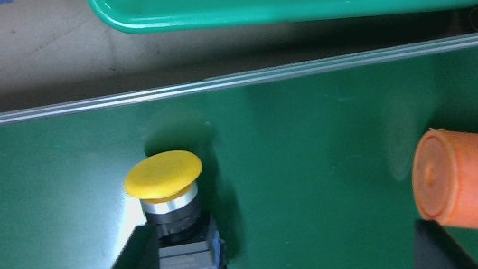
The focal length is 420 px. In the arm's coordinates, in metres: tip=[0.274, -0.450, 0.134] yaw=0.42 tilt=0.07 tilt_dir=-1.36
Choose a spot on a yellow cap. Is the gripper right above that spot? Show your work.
Yellow cap: at (161, 177)
Going straight down, the gripper lands at: (276, 168)
Error right in the image ~ -0.058 m
Error up in the image ~ 0.004 m
Image right, in the arm's axes = (cos(yaw), sin(yaw)) = (cos(0.42), sin(0.42)) = (0.913, 0.408)
Image up, in the arm's axes = (-sin(yaw), cos(yaw)) = (-0.408, 0.913)
Move = error right * image right + error up * image up = -0.058 * (0.913, 0.408) + 0.004 * (-0.408, 0.913) = (-0.055, -0.020) m
Target = tip + move = (0.274, -0.450) + (-0.055, -0.020) = (0.219, -0.470) m
Distance to move = sqrt((-0.055)**2 + (-0.020)**2) = 0.059 m
Lined up (within 0.02 m)? 0.059 >= 0.02, so no
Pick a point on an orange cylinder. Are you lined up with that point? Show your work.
Orange cylinder: at (476, 181)
Going straight down, the gripper lands at: (276, 168)
Error right in the image ~ 0.091 m
Error up in the image ~ 0.004 m
Image right, in the arm's axes = (cos(yaw), sin(yaw)) = (cos(0.42), sin(0.42)) = (0.913, 0.408)
Image up, in the arm's axes = (-sin(yaw), cos(yaw)) = (-0.408, 0.913)
Move = error right * image right + error up * image up = 0.091 * (0.913, 0.408) + 0.004 * (-0.408, 0.913) = (0.081, 0.041) m
Target = tip + move = (0.274, -0.450) + (0.081, 0.041) = (0.355, -0.409) m
Distance to move = sqrt(0.081**2 + 0.041**2) = 0.091 m
Lined up (within 0.02 m)? 0.091 >= 0.02, so no
